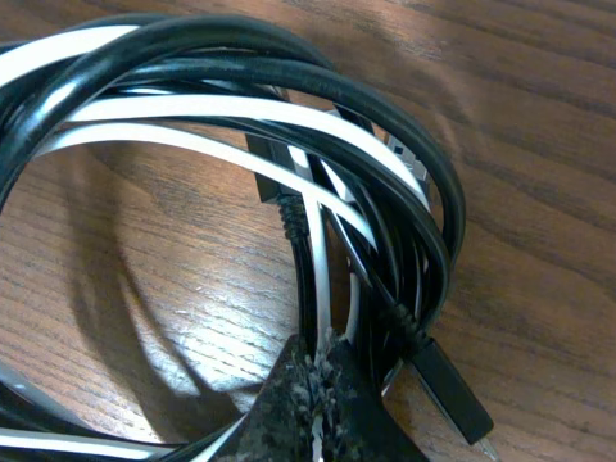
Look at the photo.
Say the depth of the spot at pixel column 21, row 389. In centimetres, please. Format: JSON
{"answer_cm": 9.0}
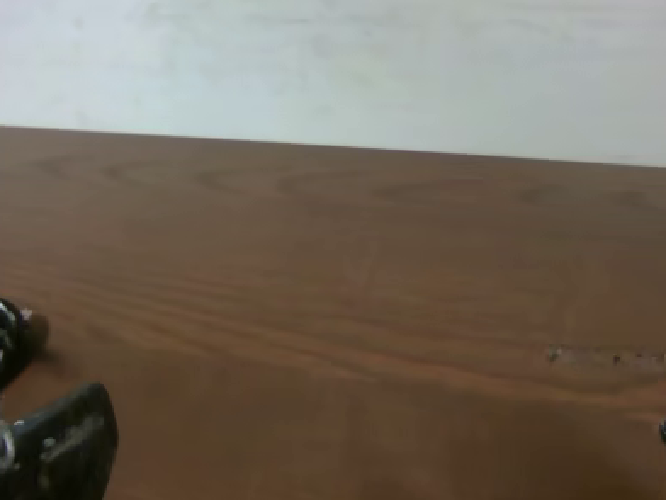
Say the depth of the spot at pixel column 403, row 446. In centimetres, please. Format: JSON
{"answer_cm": 28.7}
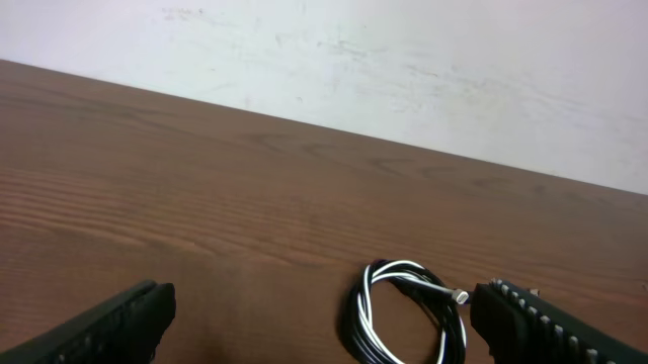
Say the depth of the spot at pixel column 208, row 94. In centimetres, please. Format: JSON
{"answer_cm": 54.7}
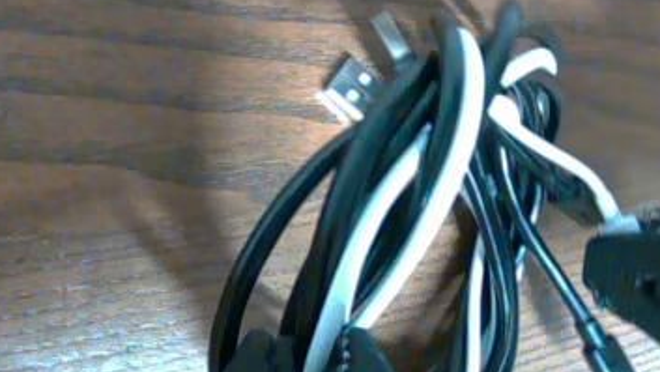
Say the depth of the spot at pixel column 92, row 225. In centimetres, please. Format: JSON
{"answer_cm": 13.4}
